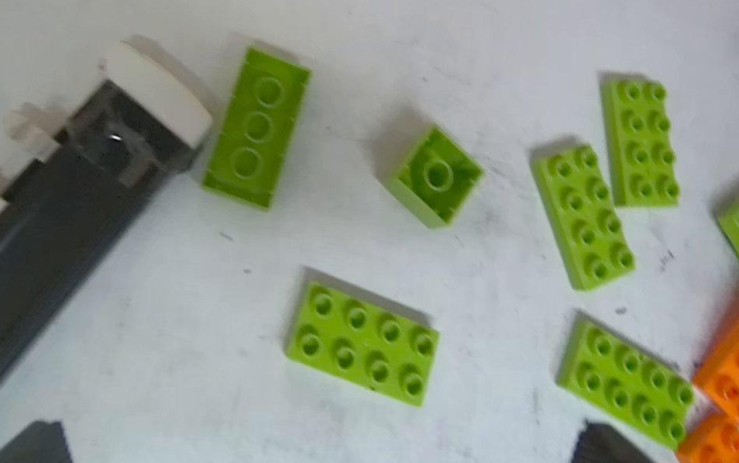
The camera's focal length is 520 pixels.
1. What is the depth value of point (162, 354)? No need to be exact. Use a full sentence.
The distance between the lens and point (162, 354) is 0.21 m.
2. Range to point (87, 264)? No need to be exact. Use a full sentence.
Point (87, 264) sits 0.19 m from the camera.
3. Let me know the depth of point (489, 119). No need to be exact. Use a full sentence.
The depth of point (489, 119) is 0.27 m.
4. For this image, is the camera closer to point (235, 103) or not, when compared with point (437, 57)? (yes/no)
Yes.
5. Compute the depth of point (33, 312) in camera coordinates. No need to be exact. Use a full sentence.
Point (33, 312) is at a depth of 0.19 m.
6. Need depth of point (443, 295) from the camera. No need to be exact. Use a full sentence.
Point (443, 295) has a depth from the camera of 0.25 m.
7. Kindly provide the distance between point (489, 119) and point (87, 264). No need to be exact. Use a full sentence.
The distance separating point (489, 119) and point (87, 264) is roughly 0.20 m.
